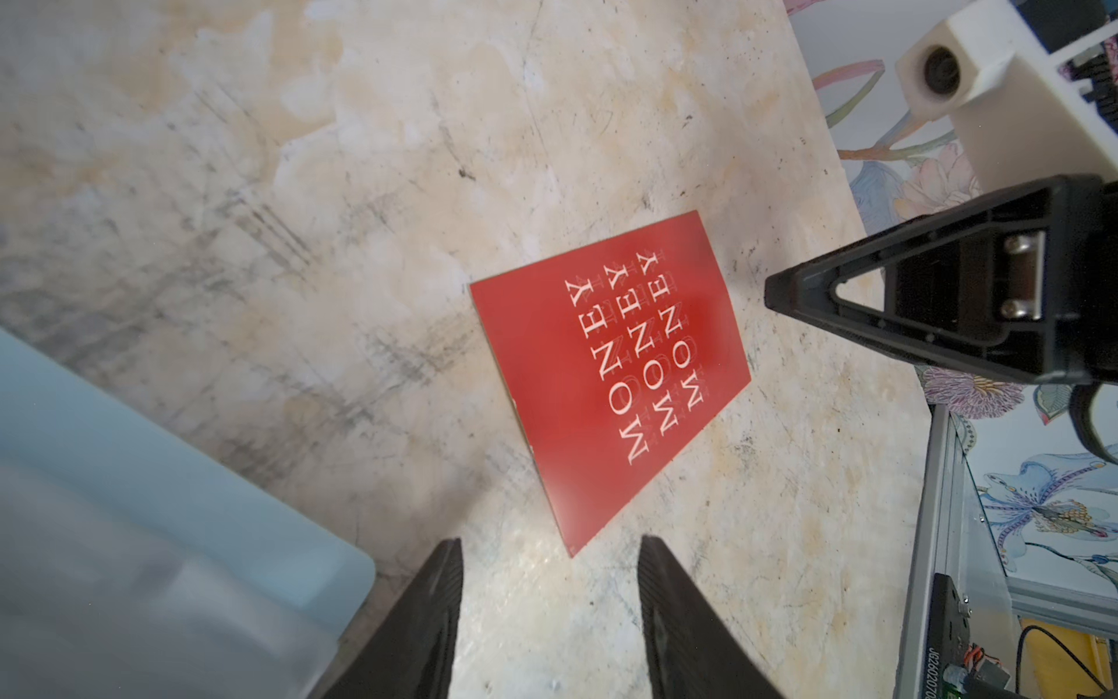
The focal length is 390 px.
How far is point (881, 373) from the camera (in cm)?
34.9
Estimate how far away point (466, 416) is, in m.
0.12
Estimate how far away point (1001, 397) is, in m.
0.44
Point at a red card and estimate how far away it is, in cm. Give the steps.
Position in the image: (611, 326)
Endpoints: (582, 247), (664, 465)
Span in pixels = sqrt((664 - 582)**2 + (465 - 247)**2) = 233 px
Actual span ~ 9.2 cm
Distance from the camera = focal length * actual span / span in pixels = 390 * 9.2 / 233 = 15.4 cm
